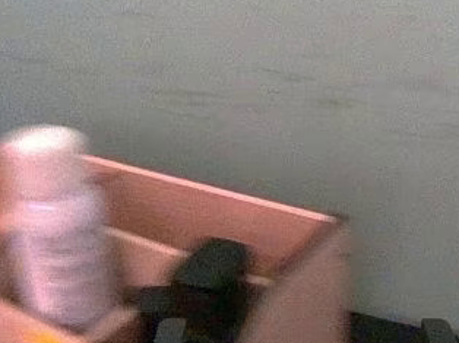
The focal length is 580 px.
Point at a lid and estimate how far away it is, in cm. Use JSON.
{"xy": [41, 153], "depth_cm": 26.3}
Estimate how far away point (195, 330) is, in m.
0.249
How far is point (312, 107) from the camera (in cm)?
40.4
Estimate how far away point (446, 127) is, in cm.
37.0
